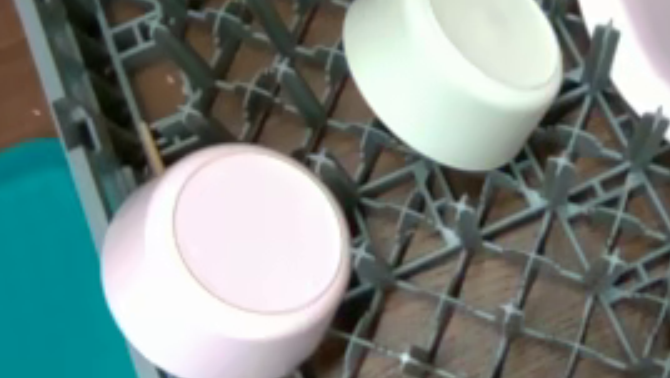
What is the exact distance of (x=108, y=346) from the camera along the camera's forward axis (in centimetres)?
49.5

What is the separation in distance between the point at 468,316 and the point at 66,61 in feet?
0.84

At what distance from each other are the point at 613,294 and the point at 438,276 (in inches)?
3.88

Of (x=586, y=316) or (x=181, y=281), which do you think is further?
(x=586, y=316)

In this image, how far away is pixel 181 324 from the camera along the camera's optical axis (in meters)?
0.36

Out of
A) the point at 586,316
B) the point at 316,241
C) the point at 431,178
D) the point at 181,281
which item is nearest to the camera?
the point at 181,281

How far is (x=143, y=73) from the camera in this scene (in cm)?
53.1

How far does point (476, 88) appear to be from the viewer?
1.222 ft

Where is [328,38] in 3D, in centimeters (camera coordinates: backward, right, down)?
(-50.9, -0.2, -9.4)

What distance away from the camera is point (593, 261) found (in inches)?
17.35

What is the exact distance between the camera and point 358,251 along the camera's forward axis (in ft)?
1.29

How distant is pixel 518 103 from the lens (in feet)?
1.25

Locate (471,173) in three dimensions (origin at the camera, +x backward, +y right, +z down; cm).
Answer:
(-46.6, 8.0, -0.9)

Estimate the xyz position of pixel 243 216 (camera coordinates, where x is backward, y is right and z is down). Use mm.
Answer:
(-385, -40, 12)

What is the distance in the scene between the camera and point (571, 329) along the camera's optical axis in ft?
1.43

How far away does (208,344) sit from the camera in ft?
1.21

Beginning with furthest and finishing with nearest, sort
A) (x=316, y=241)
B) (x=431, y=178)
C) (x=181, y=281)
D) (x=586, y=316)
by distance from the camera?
(x=431, y=178) → (x=586, y=316) → (x=316, y=241) → (x=181, y=281)

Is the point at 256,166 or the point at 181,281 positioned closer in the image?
the point at 181,281

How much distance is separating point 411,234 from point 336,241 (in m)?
0.08

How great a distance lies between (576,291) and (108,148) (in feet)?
0.87

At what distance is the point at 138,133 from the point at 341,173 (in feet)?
0.47

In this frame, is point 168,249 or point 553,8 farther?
point 553,8

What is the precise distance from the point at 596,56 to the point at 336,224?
16.4 centimetres
